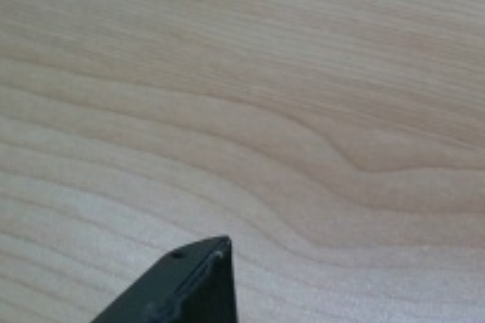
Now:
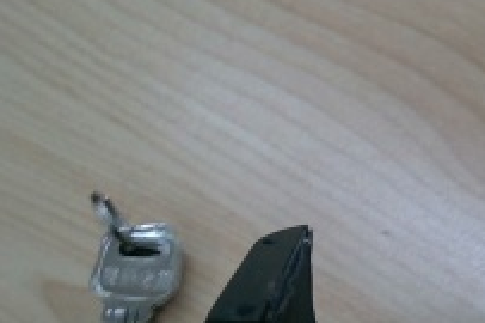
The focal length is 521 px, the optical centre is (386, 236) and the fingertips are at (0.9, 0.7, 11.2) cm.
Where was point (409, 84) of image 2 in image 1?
[223, 156]
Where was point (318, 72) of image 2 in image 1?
[118, 163]
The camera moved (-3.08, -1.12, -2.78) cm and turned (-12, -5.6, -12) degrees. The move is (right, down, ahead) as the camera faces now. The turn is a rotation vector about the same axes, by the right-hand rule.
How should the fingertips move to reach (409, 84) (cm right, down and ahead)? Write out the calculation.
In image 1: (223, 156)
Lens distortion: small
Corrected for the turn = (223, 156) rotated by (12, 5.6, 12) degrees = (301, 14)
Parallax in x = 301 - 409 = -108 px
Pixels from centre = 301 - 386 = -85 px
Depth = (focal length * move right - pixels from centre * move ahead) / parallax = (521 * (-3.08) - (-85) * (-2.78)) / (-108) = (-1604.68 - 236.3) / (-108) = -1840.98 / (-108) = 17.0 cm
Right of the camera = (x - centre x) * depth / focal length = (409 - 386) * 17.0 / 521 = 0.8 cm
Down from the camera = (y - centre y) * depth / focal length = (84 - 236) * 17.0 / 521 = -5.0 cm
Offset = (right, down, depth) - fingertips = (0.8, -5.0, 17.0) - (0.9, 0.7, 11.2) = (-0.1, -5.7, 5.8) cm
Would the fingertips close on that exact spot? no
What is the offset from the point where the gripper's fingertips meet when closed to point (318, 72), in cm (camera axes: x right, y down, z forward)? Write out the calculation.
In image 1: (118, 163)
Lens distortion: small
Corrected for the turn = (118, 163) rotated by (12, 5.6, 12) degrees = (197, 2)
Parallax in x = 197 - 318 = -121 px
Pixels from centre = 197 - 386 = -189 px
Depth = (focal length * move right - pixels from centre * move ahead) / parallax = (521 * (-3.08) - (-189) * (-2.78)) / (-121) = (-1604.68 - 525.42) / (-121) = -2130.1 / (-121) = 17.6 cm
Right of the camera = (x - centre x) * depth / focal length = (318 - 386) * 17.6 / 521 = -2.3 cm
Down from the camera = (y - centre y) * depth / focal length = (72 - 236) * 17.6 / 521 = -5.5 cm
Offset = (right, down, depth) - fingertips = (-2.3, -5.5, 17.6) - (0.9, 0.7, 11.2) = (-3.2, -6.2, 6.4) cm
Would the fingertips close on that exact spot? no
